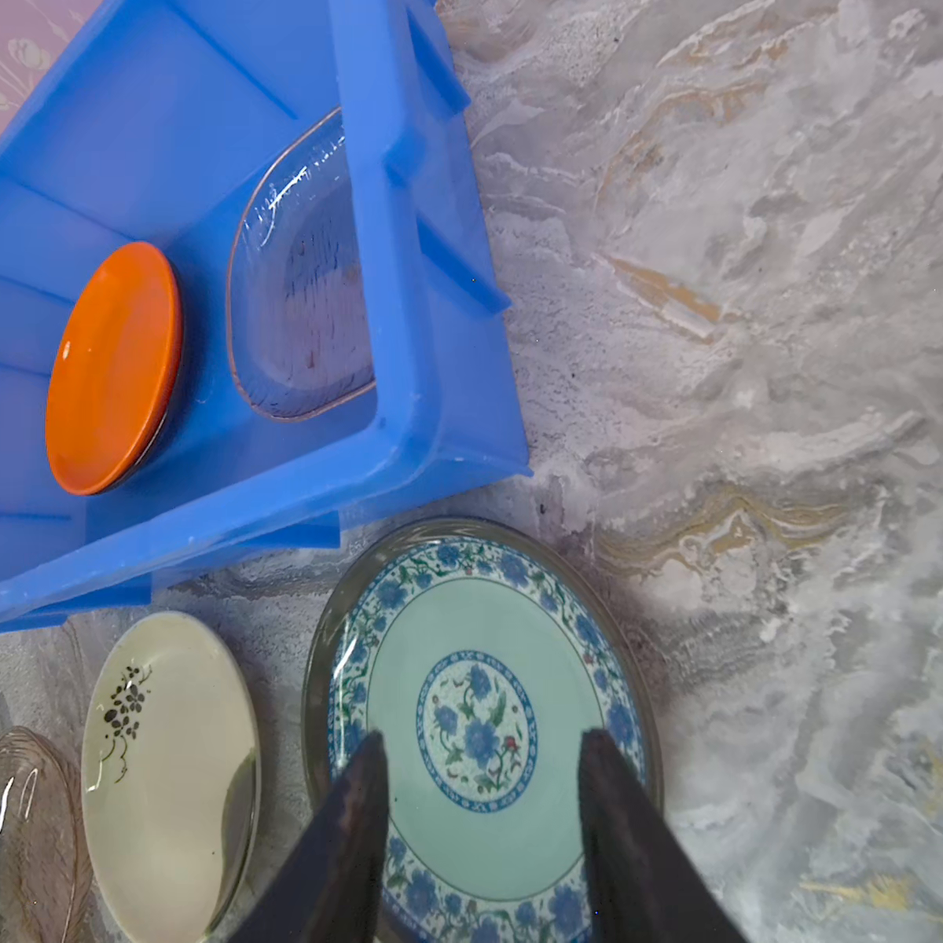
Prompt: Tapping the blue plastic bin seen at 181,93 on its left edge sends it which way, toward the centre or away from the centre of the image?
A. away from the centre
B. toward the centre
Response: B

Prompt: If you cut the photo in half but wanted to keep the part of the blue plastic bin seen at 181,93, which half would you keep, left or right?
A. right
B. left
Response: B

